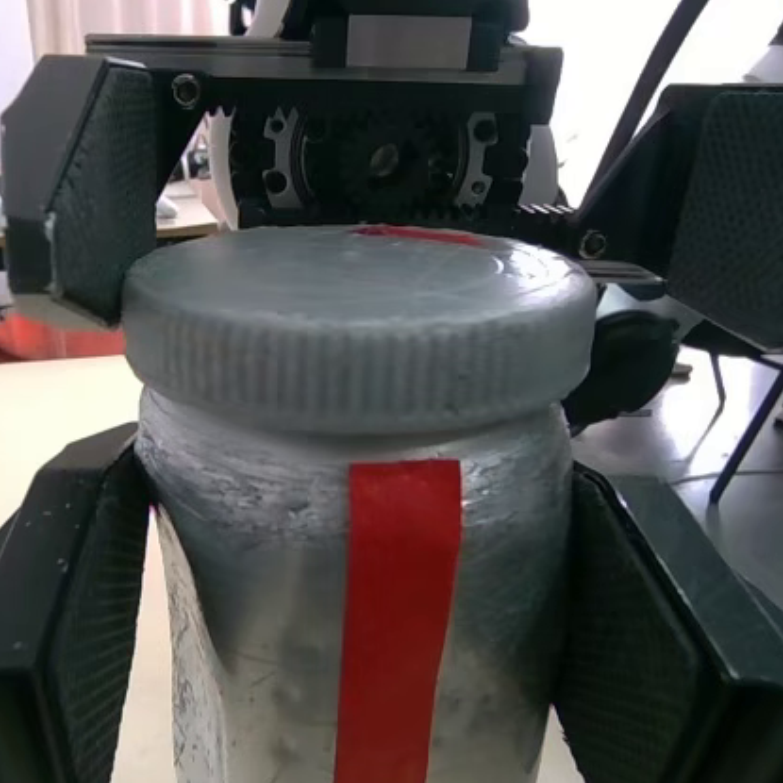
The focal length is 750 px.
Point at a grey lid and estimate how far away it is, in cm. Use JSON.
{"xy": [297, 329], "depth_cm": 6.4}
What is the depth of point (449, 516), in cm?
6.8
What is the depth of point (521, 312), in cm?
6.6
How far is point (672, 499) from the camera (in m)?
0.08
